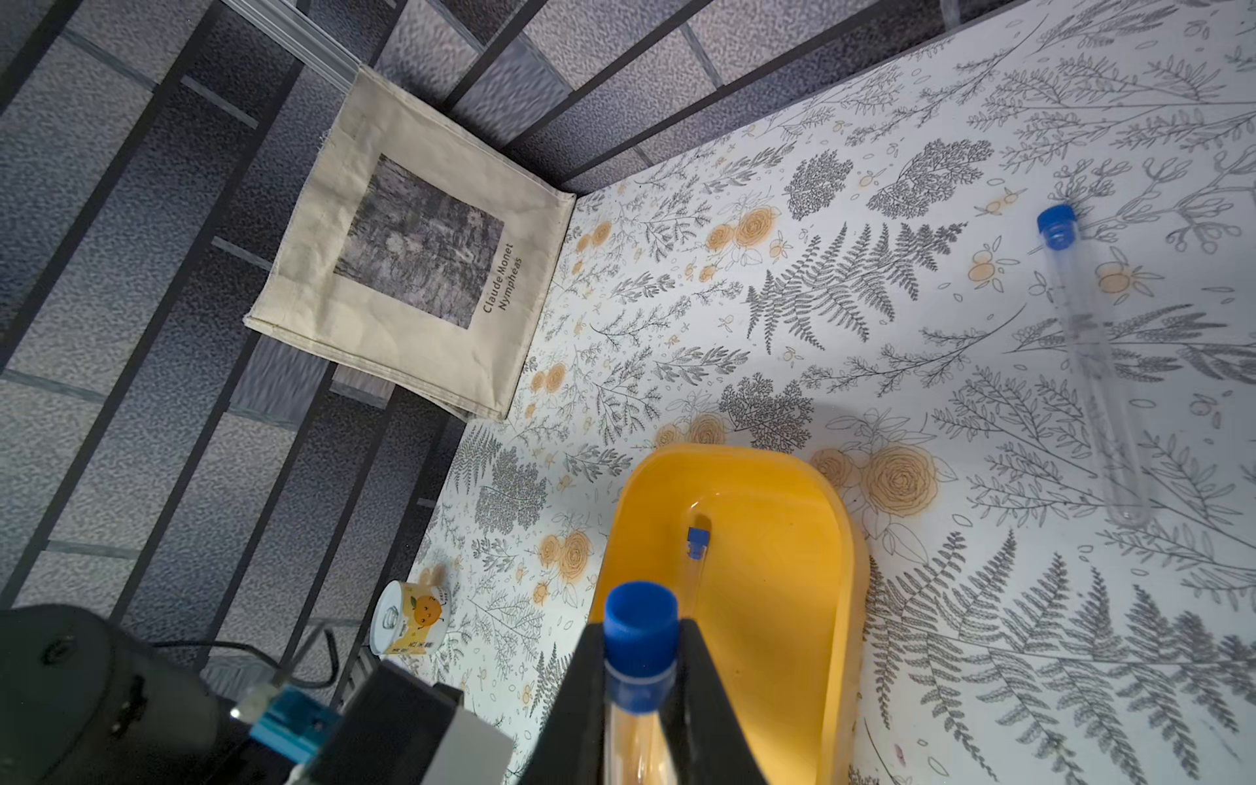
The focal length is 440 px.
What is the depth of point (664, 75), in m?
0.494
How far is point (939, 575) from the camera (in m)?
0.233
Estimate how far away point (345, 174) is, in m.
0.531
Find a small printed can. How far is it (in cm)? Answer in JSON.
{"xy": [412, 609], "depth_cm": 50.9}
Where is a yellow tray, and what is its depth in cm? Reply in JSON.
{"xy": [778, 606], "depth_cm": 27.9}
